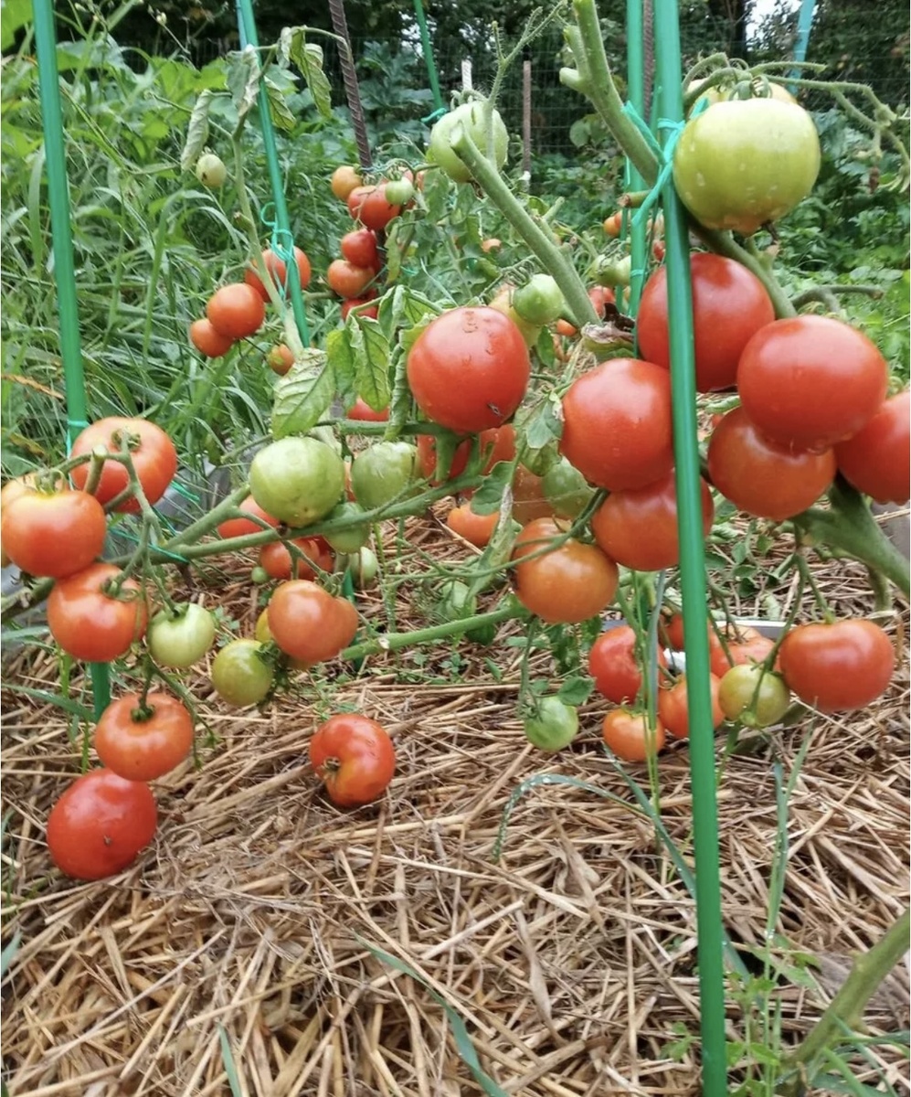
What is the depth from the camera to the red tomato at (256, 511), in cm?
107.3
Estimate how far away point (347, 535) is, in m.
0.851
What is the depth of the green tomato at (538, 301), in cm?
80.0
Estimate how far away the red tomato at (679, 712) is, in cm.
104.6
